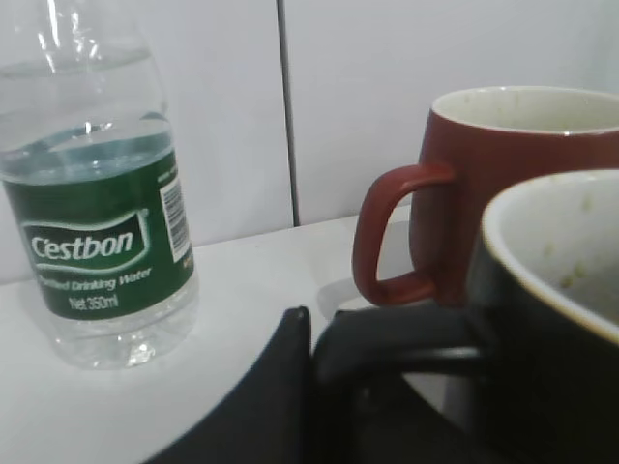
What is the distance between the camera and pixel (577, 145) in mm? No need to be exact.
approx. 152 mm
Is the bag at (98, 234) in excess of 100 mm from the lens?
not in frame
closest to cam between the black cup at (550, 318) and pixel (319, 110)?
the black cup at (550, 318)
